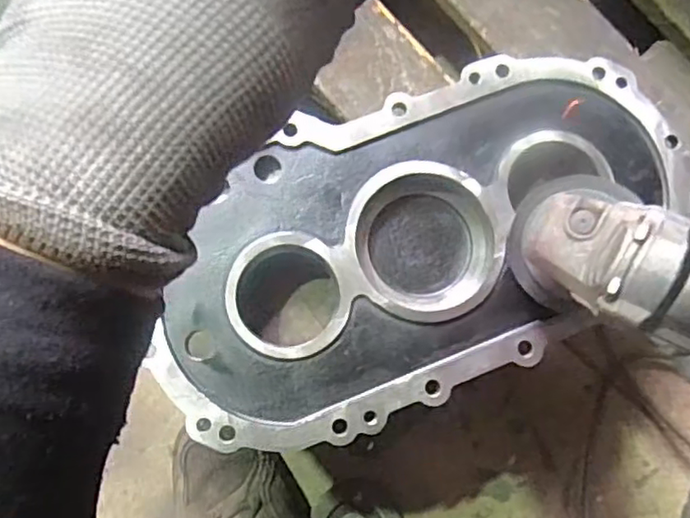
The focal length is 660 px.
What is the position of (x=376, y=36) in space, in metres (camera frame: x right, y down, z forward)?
(0.025, -0.180, 0.528)

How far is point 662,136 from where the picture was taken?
1.665ft

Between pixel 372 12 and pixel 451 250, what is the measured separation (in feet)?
0.672

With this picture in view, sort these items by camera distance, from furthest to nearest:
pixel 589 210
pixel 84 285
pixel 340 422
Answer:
pixel 340 422
pixel 589 210
pixel 84 285

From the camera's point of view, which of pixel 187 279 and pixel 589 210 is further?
pixel 187 279

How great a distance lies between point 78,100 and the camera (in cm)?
12.9

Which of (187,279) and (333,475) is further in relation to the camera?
(333,475)

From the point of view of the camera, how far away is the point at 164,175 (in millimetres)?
133

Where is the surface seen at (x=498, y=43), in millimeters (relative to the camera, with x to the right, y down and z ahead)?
(125, -176, 531)

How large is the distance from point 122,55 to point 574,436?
61.4 cm

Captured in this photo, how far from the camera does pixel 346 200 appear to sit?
47.8cm

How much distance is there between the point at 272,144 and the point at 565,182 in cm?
21.3

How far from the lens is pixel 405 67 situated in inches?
20.65

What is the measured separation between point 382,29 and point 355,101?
0.216 feet

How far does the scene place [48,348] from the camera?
0.126 m

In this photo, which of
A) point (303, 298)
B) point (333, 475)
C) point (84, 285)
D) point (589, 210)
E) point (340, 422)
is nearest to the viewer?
point (84, 285)

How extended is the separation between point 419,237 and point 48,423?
0.393 m

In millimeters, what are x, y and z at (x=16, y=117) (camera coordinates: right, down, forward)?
(-65, -28, 128)

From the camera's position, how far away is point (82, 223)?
0.124 m

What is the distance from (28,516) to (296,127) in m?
0.379

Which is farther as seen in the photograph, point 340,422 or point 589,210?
point 340,422

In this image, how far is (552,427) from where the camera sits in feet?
2.117

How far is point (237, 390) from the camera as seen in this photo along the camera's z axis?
45.8 centimetres
